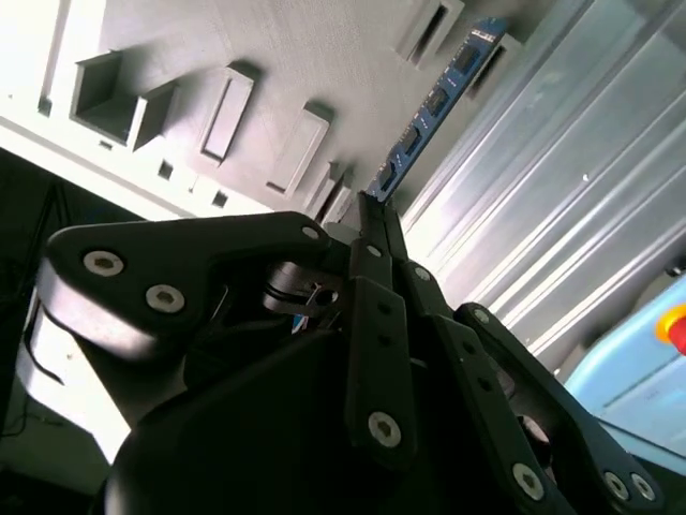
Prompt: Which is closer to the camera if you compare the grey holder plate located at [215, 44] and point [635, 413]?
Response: grey holder plate located at [215, 44]

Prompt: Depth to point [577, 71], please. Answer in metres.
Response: 0.24

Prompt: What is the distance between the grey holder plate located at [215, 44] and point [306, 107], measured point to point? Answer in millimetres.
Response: 59

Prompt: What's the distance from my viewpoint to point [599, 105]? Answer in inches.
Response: 10

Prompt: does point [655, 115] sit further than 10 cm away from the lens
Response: Yes.

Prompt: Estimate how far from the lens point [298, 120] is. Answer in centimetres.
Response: 24

